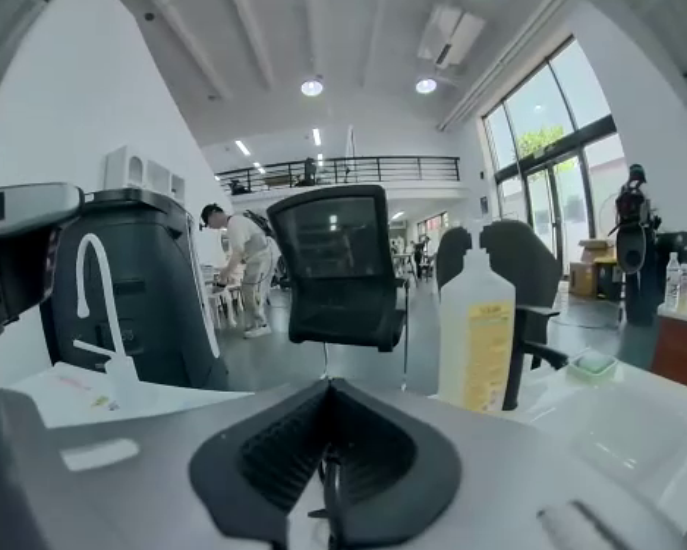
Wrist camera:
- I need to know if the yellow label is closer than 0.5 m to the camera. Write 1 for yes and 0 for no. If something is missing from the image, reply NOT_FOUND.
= 1
